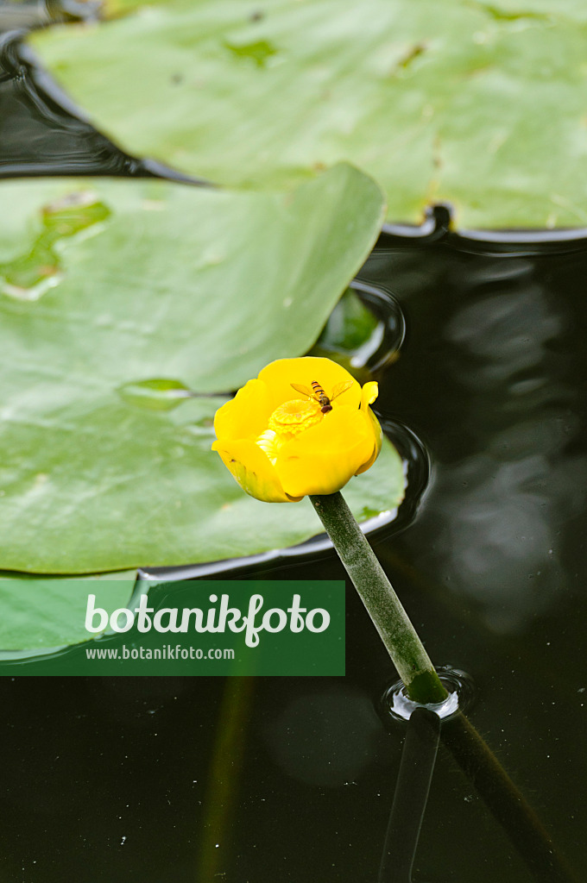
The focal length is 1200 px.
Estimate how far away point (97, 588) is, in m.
0.449
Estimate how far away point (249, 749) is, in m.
0.412
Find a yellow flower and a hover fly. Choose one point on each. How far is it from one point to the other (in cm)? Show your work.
Yellow flower: pixel (297, 430), depth ≈ 31.1 cm
Hover fly: pixel (322, 394), depth ≈ 31.7 cm
Offset in the image plane ≈ 1.2 cm
Depth offset = 31.7 - 31.1 = 0.6 cm
Total distance = √(offset in the image plane² + depth offset²) = √(1.2² + 0.6²) = 1.3 cm
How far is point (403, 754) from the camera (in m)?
0.400
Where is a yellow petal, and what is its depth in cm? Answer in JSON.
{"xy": [305, 378], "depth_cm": 32.5}
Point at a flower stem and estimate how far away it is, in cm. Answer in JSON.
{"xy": [380, 599], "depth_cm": 34.5}
